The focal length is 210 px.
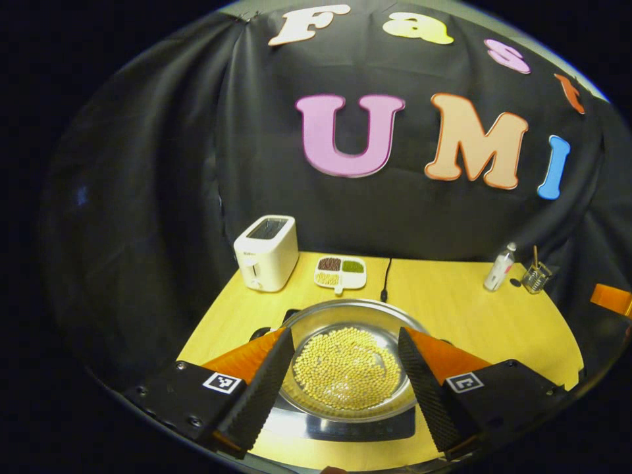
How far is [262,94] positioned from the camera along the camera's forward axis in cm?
45.5

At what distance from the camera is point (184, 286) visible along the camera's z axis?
665mm

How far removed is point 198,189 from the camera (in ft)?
2.200

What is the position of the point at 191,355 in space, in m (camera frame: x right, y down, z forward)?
(-0.284, 0.282, 0.325)

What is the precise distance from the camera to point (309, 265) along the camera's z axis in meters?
0.641

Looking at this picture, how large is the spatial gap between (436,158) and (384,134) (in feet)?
0.501

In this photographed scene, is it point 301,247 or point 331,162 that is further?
point 301,247

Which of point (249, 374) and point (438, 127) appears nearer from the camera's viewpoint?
point (249, 374)

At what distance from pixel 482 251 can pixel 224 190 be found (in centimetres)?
92.5

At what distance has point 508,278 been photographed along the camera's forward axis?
0.490 metres

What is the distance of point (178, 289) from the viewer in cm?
63.3

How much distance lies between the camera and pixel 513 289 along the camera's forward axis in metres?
0.432

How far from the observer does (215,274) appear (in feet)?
2.690

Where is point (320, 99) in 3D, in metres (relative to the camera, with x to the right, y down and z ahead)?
(-0.006, -0.393, 0.425)

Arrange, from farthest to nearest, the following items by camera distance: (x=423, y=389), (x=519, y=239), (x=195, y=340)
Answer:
(x=519, y=239) > (x=195, y=340) > (x=423, y=389)

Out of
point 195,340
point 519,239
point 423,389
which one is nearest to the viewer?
point 423,389

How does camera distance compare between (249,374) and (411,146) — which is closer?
(249,374)

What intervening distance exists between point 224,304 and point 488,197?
0.834m

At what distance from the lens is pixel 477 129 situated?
1.195 feet

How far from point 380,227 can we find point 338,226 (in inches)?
4.92

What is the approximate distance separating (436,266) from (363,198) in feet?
1.171

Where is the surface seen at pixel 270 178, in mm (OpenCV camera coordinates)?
(-138, -193, 588)

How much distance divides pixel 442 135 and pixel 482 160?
14.9 centimetres
